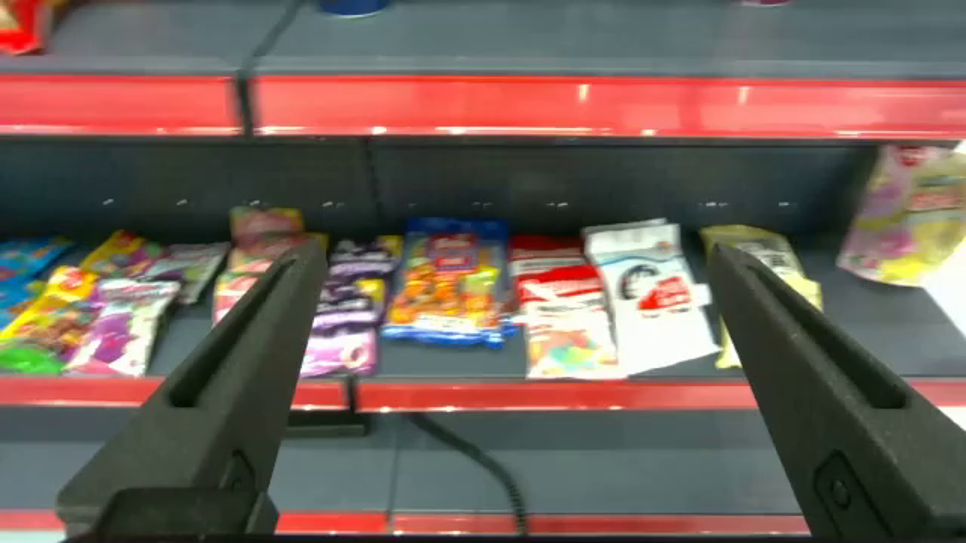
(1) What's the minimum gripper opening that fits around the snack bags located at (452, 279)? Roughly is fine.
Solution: 0.16 m
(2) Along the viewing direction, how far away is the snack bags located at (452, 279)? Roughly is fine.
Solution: 0.70 m
